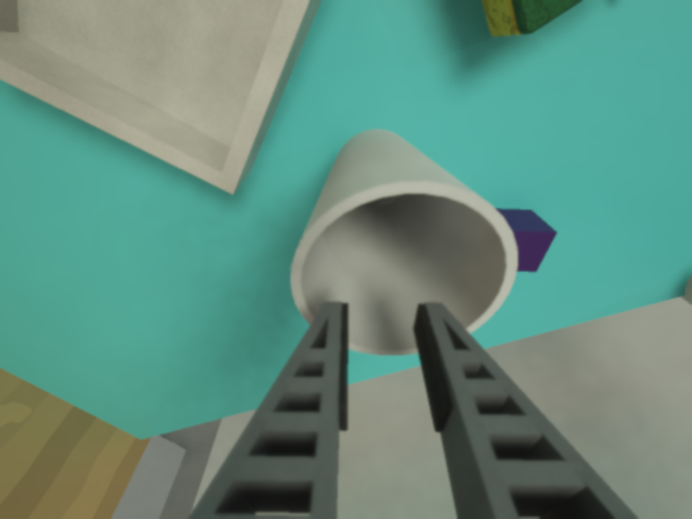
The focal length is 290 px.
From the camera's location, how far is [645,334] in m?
0.337

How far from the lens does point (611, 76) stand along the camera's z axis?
14.3 centimetres

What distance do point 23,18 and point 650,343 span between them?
55.8 cm

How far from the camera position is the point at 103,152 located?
16.3 centimetres

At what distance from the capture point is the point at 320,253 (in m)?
0.115

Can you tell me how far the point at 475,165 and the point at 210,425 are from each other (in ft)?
7.129

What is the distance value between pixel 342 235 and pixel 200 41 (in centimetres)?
10.8

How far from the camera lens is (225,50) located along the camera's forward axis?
13.4 centimetres

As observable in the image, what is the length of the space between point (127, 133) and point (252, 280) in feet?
0.387

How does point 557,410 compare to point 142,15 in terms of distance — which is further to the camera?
point 557,410

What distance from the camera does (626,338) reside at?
0.343m

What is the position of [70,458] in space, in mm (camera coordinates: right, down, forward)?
(-286, 207, 305)

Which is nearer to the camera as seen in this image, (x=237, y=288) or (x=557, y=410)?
(x=237, y=288)

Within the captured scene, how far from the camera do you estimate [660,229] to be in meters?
0.193

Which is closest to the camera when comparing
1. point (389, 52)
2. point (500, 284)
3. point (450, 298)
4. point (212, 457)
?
point (500, 284)

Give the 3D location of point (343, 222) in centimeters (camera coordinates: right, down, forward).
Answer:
(-0.1, -1.9, 15.2)

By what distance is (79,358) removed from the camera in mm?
273
